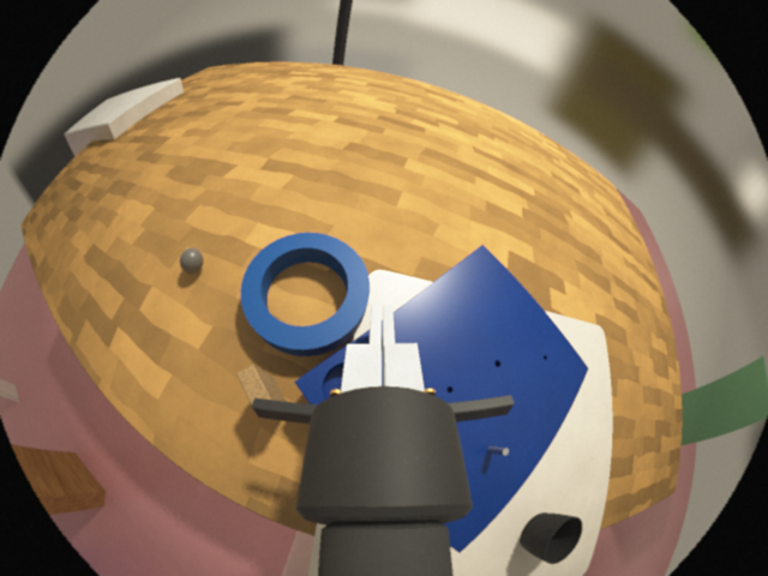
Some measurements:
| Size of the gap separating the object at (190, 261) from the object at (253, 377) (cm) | 13 |
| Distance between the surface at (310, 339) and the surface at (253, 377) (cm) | 6 |
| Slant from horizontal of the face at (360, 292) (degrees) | 0 |
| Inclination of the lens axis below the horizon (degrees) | 60 |
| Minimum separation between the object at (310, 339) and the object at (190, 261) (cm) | 6 |
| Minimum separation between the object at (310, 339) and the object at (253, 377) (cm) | 2 |
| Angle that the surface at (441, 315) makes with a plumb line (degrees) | 90 |
